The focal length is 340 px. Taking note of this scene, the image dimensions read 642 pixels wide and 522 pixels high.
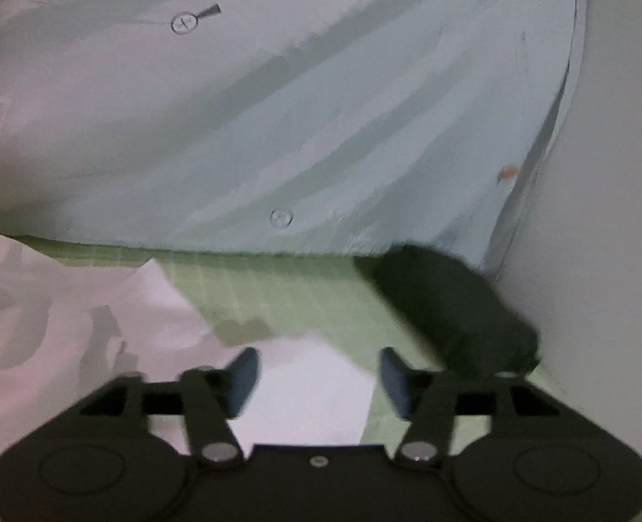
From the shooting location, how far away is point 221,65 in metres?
0.313

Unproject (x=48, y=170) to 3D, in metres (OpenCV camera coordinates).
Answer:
(-0.324, -0.111, 0.297)

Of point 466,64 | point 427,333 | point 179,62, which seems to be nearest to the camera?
point 179,62

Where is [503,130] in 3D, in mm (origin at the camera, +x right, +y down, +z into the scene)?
(290, -210, 457)

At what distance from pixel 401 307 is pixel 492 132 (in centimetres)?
31.6

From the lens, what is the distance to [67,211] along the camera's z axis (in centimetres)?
34.4

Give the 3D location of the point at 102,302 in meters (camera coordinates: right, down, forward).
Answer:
(-0.234, 0.043, 0.308)

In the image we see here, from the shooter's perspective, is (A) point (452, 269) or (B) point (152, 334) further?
(A) point (452, 269)

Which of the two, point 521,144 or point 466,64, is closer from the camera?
point 466,64

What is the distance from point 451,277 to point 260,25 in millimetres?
440

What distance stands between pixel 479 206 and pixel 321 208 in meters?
0.295

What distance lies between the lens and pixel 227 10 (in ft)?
0.908

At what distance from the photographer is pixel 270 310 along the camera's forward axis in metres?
0.420

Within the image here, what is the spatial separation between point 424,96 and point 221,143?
0.874ft

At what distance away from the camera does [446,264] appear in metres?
0.531

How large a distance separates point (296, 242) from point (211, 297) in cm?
16.9

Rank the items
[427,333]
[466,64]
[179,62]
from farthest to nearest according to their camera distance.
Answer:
[427,333] > [466,64] > [179,62]

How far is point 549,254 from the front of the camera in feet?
1.716

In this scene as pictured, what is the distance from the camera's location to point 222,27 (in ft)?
0.941

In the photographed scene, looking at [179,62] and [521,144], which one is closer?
[179,62]

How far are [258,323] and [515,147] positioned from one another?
0.495 meters

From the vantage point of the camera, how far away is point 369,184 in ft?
1.550

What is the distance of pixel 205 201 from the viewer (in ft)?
1.384
